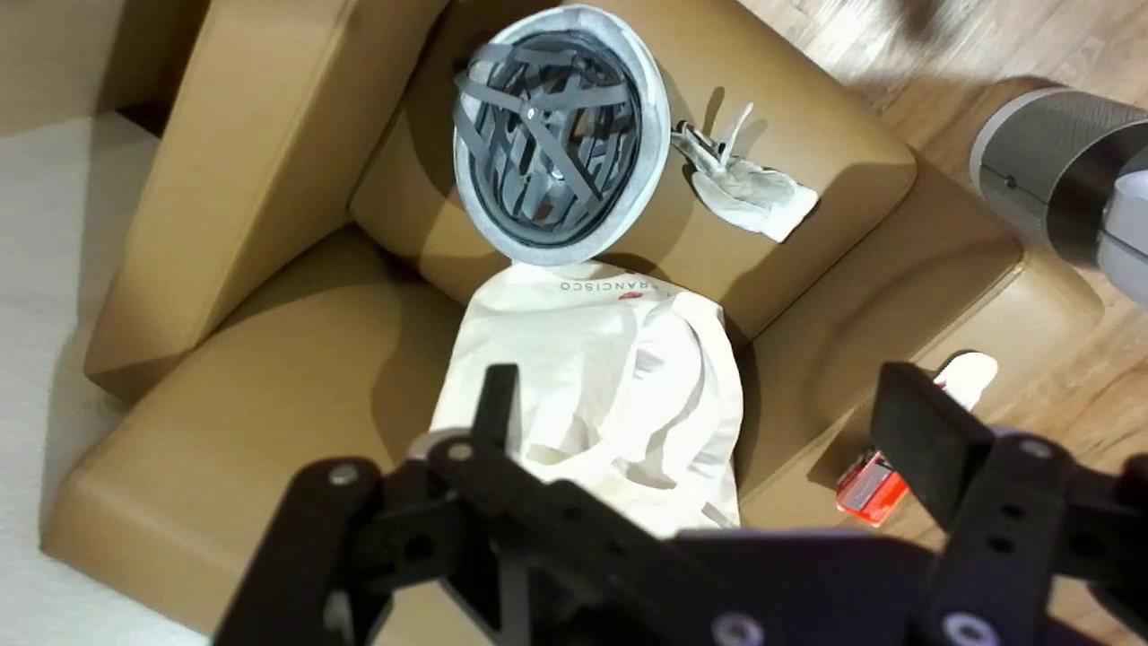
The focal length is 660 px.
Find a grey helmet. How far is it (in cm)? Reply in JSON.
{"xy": [563, 104], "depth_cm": 62.4}
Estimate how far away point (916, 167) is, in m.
0.78
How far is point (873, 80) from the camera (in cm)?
113.6
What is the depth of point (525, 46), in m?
0.61
